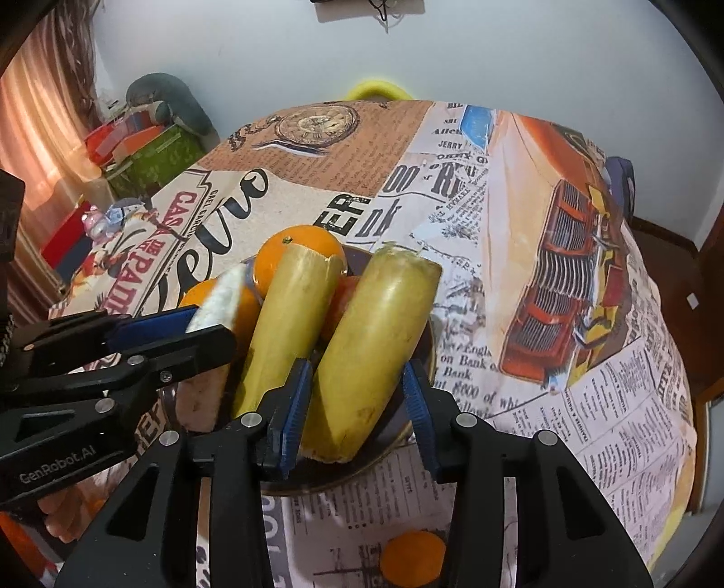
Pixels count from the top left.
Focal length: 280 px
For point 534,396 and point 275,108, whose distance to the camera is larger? point 275,108
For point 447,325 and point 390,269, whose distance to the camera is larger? point 447,325
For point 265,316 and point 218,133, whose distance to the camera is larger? point 218,133
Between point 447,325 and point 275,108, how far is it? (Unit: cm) 133.7
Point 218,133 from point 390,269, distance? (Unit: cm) 158.1
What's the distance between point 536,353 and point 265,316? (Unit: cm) 16.9
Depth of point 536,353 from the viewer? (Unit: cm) 15.5
